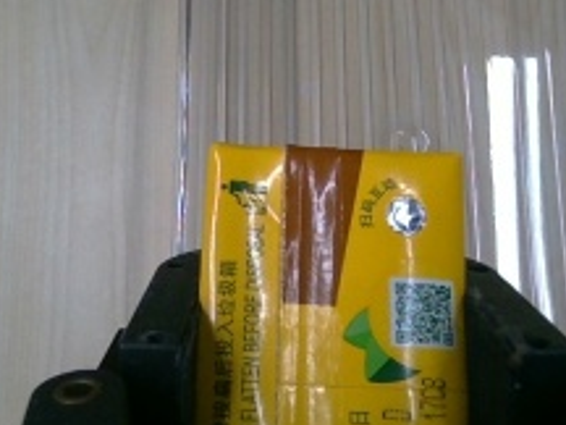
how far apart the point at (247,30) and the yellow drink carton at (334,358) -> Around 20.4 centimetres
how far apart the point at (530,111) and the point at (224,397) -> Around 21.2 centimetres
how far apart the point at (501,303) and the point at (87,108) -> Around 20.8 centimetres
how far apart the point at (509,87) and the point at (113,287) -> Around 18.0 centimetres
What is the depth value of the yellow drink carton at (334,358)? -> Around 6.9 centimetres
